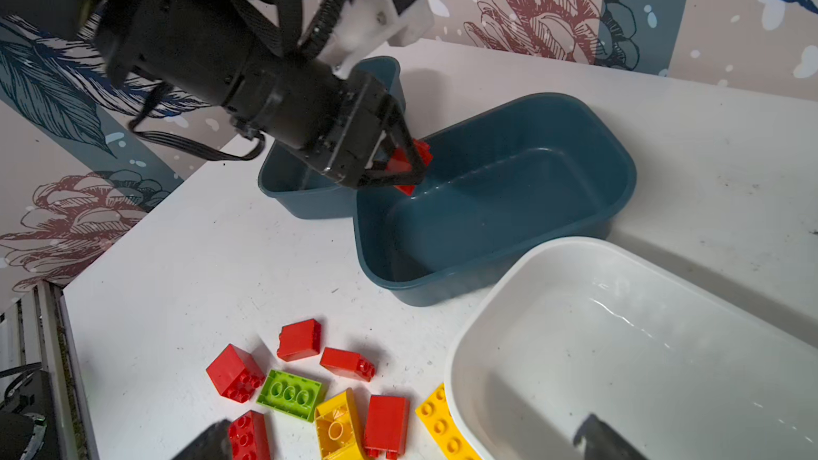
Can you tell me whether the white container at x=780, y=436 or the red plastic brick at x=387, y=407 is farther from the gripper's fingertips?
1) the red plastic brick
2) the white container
2)
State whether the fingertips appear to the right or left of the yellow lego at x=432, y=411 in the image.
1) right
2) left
2)
